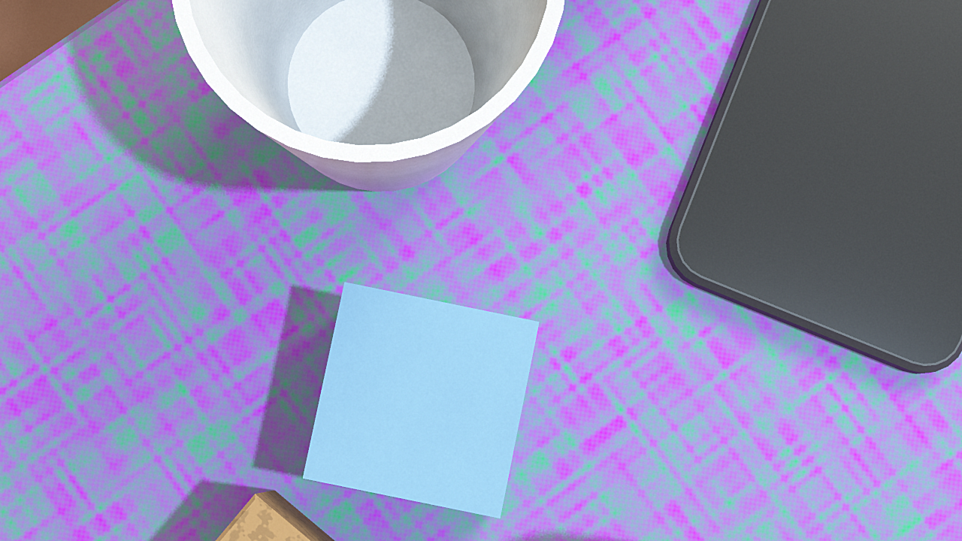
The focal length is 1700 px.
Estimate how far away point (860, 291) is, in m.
0.390
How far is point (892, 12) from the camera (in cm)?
39.8
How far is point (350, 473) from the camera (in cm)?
34.9
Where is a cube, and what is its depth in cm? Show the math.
Pixel: (421, 400)
Opposite edges: (401, 497), (441, 302)
Apparent size = √((441 - 401)² + (497 - 302)²) = 199 px
Physical size ≈ 4.1 cm
Depth = focal length × physical size / apparent size = 1700 × 4.1 / 199 = 35.0 cm
